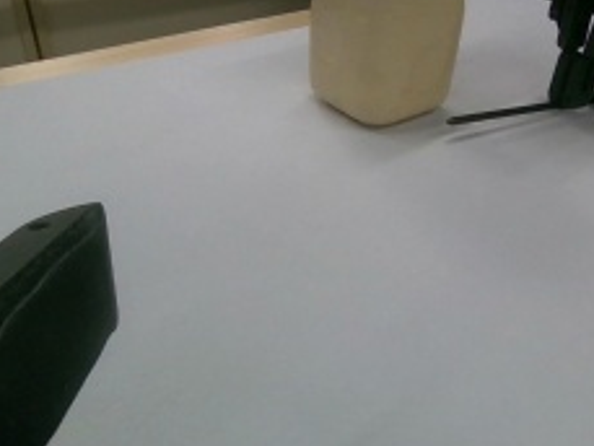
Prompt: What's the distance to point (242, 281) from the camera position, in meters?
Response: Point (242, 281) sits about 0.256m away.

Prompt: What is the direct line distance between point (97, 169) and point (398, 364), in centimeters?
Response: Roughly 20.6cm.

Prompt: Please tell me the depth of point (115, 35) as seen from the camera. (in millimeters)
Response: Its depth is about 1536mm.

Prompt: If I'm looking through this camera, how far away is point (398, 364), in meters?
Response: Roughly 0.220m from the viewpoint.

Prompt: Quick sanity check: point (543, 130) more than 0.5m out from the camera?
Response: no

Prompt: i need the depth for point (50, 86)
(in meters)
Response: It's about 0.415m away.

